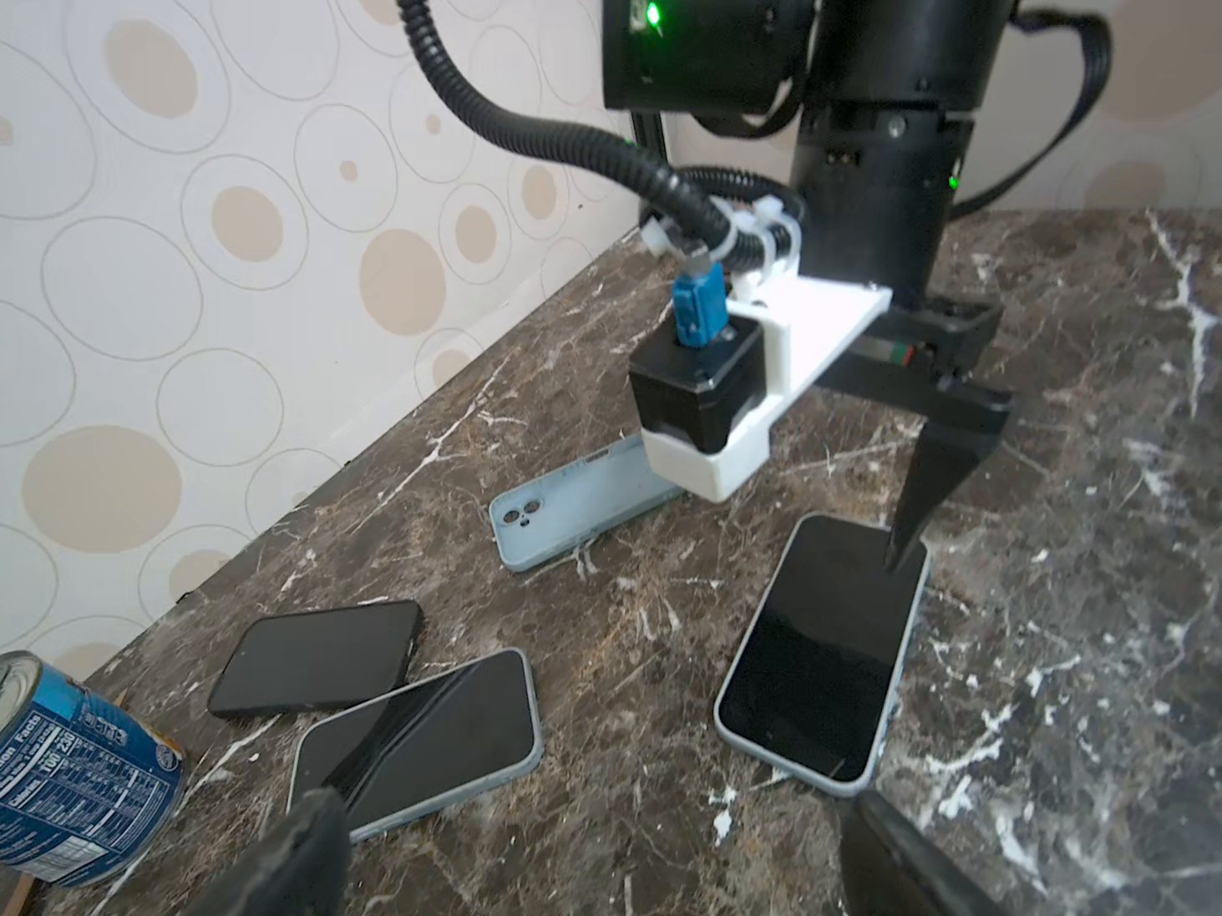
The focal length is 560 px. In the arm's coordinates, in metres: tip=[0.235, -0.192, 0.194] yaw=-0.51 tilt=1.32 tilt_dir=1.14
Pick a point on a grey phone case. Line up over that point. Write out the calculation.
Grey phone case: pixel (509, 774)
Going straight down, the gripper lands: below the picture
Error right in the picture ≈ -0.100 m
Error up in the picture ≈ 0.097 m
Picture right, in the arm's axes = (cos(yaw), sin(yaw)) = (cos(-0.51), sin(-0.51)) = (0.873, -0.488)
Picture up, in the arm's axes = (-sin(yaw), cos(yaw)) = (0.488, 0.873)
Move = error right × picture right + error up × picture up = -0.100 × (0.873, -0.488) + 0.097 × (0.488, 0.873) = (-0.040, 0.133) m
Goal = tip + move = (0.235, -0.192) + (-0.040, 0.133) = (0.195, -0.059) m
Distance to move = √((-0.040)² + 0.133²) = 0.139 m
Already lined up (within 0.02 m)? 0.139 ≥ 0.02, so no
